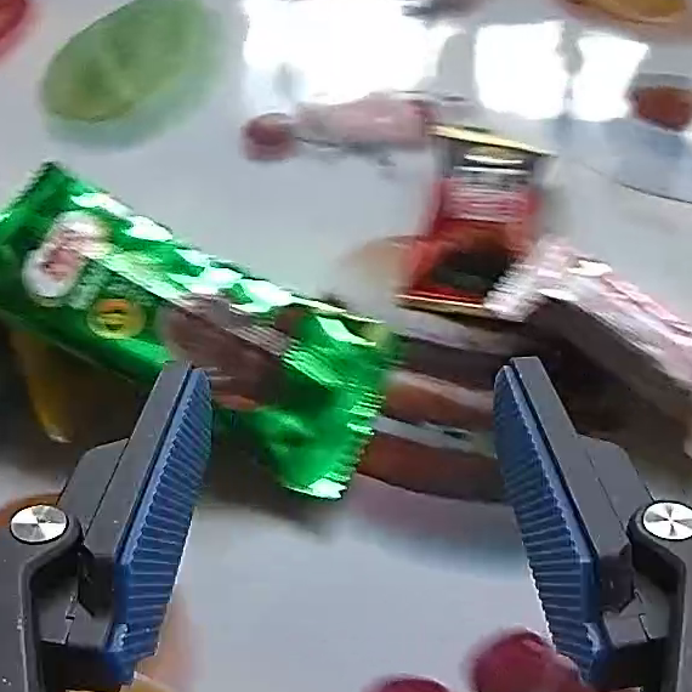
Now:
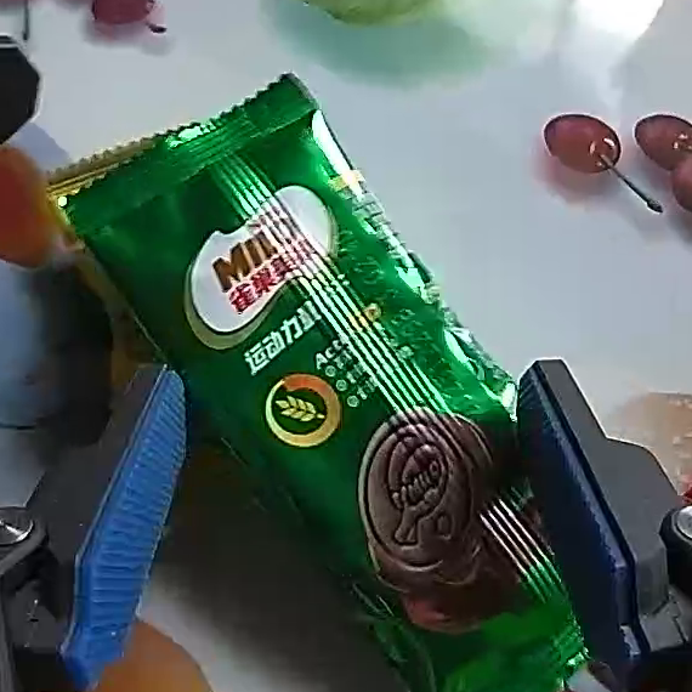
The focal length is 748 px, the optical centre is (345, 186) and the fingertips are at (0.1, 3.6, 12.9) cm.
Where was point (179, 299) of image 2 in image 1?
[21, 290]
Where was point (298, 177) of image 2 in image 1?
[69, 207]
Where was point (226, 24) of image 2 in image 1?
[29, 152]
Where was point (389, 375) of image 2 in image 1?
[157, 284]
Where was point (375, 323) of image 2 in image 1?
[140, 261]
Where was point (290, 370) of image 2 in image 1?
[98, 300]
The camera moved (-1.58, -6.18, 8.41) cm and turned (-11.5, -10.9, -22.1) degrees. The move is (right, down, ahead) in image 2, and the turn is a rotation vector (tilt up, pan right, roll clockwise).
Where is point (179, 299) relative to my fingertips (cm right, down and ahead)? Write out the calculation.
In image 1: (21, 290)
Lens distortion: large, but it mostly cancels out here
Without the rotation = (21, 290) rotated by (11.5, 10.9, 22.1) degrees = (188, 44)
Parallax in y = 44 − 299 = -255 px
Pixels from centre = 44 − 186 = -142 px
Depth = (focal length × move down − pixels from centre × move ahead) ÷ parallax = (748 × (-6.18) − (-142) × 8.41) ÷ (-255) = (-4622.64 − (-1194.22)) ÷ (-255) = -3428.42 ÷ (-255) = 13.4 cm
Right of the camera = (x − centre x) × depth ÷ focal length = (179 − 345) × 13.4 ÷ 748 = -3.0 cm
Down from the camera = (y − centre y) × depth ÷ focal length = (299 − 186) × 13.4 ÷ 748 = 2.0 cm
Offset = (right, down, depth) − fingertips = (-3.0, 2.0, 13.4) − (0.1, 3.6, 12.9) = (-3.1, -1.6, 0.5) cm
Between the fingers? maybe
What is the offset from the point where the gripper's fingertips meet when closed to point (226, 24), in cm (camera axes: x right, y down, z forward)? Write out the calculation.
In image 1: (29, 152)
Lens distortion: too large to triangulate
Depth ≈ 19.9 cm
Right of the camera ≈ -3.3 cm
Down from the camera ≈ -4.4 cm
Offset = (right, down, depth) − fingertips = (-3.3, -4.4, 19.9) − (0.1, 3.6, 12.9) = (-3.4, -8.0, 7.0) cm
Between the fingers? no
